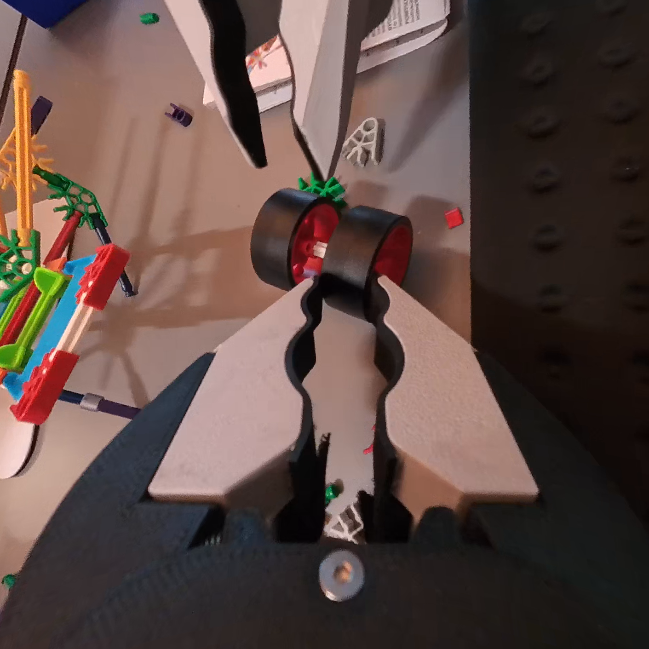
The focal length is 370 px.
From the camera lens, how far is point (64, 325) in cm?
15.3

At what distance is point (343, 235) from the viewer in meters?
0.131

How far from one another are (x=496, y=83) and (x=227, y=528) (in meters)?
0.171

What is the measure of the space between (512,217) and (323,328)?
0.096 metres

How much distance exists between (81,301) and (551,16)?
0.198 metres

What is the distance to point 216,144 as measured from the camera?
246 millimetres

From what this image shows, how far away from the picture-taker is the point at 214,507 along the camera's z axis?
6.4 cm

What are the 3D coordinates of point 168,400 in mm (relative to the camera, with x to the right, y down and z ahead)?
(-33, 16, 83)

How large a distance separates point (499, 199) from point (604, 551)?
0.114m

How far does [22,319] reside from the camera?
190mm

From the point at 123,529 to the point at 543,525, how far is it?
6.6cm

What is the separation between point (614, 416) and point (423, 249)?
9.4 cm

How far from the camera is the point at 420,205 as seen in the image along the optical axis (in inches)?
6.62

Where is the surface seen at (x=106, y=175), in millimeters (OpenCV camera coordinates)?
(-171, -119, 302)

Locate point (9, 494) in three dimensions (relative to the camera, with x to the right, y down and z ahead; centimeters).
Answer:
(-22.7, 12.2, 28.6)

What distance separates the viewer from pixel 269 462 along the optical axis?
0.226ft

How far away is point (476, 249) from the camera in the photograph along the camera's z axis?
0.137m

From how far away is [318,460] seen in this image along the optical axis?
0.556 feet
